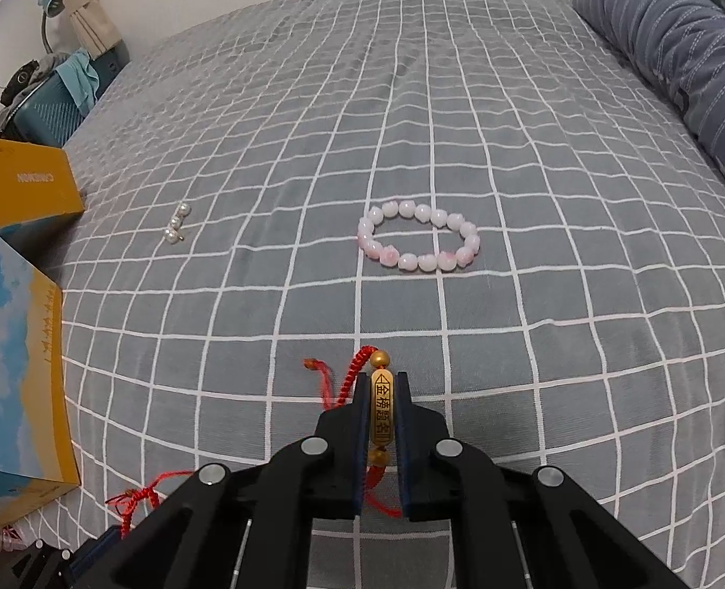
In this picture, how far from the camera is the grey checked bedspread near (536, 287)? Tell me briefly. Answer: Depth: 0.183 meters.
In this picture, how far from the camera is the point at (442, 223)? Tell me briefly. Answer: Depth: 0.214 meters.
In this picture, how far from the camera is the point at (626, 101)? Tell me briefly. Answer: Depth: 0.302 meters.
In this picture, how far from the camera is the point at (177, 342)? Tell me briefly. Answer: Depth: 0.202 meters.
In this picture, how far from the camera is the point at (110, 367)? Tell me briefly. Answer: Depth: 0.203 meters.
